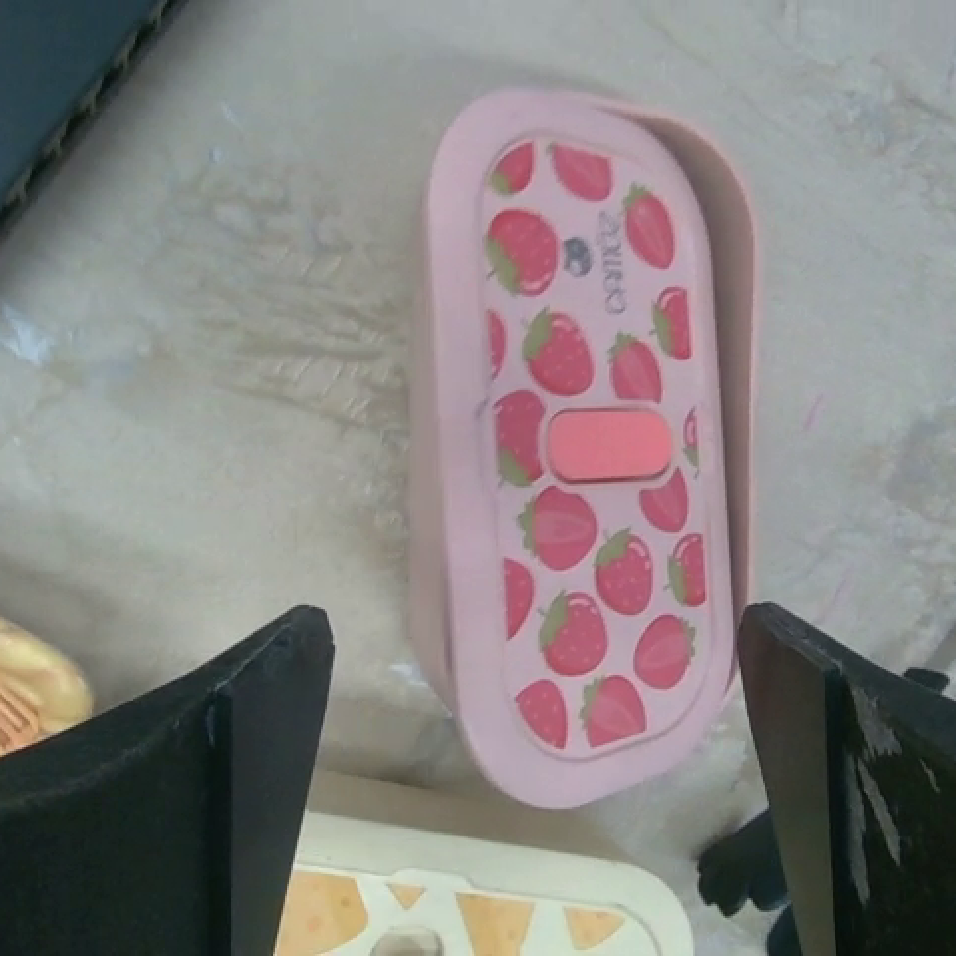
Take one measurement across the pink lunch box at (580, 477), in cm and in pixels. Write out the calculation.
Physical size ≈ 18.9 cm
Endpoints: (575, 806), (587, 97)
Apparent size = √((587 - 575)² + (806 - 97)²) = 709 px
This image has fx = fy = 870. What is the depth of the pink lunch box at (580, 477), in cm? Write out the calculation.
Distance = focal length · physical size / apparent size = 870 · 18.9 / 709 = 23.2 cm
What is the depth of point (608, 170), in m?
0.239
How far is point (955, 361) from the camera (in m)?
0.359
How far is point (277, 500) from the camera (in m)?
0.253
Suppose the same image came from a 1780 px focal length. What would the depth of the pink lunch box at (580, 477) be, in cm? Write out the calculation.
Distance = focal length · physical size / apparent size = 1780 · 18.9 / 709 = 47.4 cm
